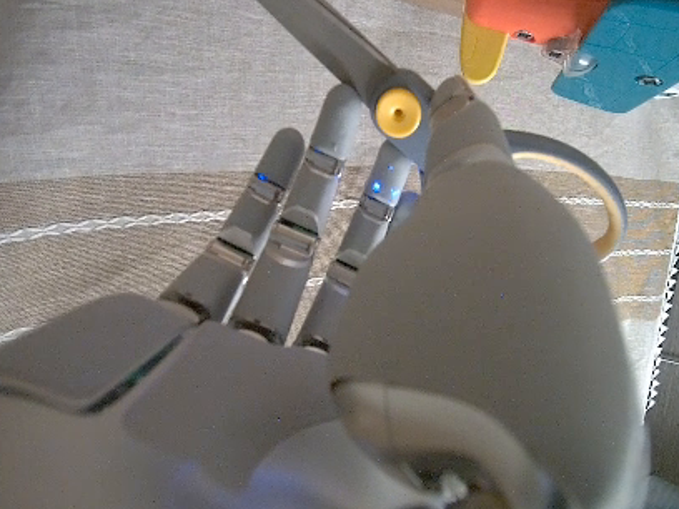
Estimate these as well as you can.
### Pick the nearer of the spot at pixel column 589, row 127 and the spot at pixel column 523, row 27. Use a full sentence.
Depth-wise, of the spot at pixel column 589, row 127 and the spot at pixel column 523, row 27, the nearer is the spot at pixel column 523, row 27.

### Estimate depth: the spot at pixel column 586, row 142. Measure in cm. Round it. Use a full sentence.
The range from the camera to the spot at pixel column 586, row 142 is 75 centimeters.

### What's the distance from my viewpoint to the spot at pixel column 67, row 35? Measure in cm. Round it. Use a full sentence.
The distance from the camera to the spot at pixel column 67, row 35 comes out to 43 centimeters.

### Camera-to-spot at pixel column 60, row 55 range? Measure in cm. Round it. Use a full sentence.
The estimated depth of the spot at pixel column 60, row 55 from the camera is 43 centimeters.

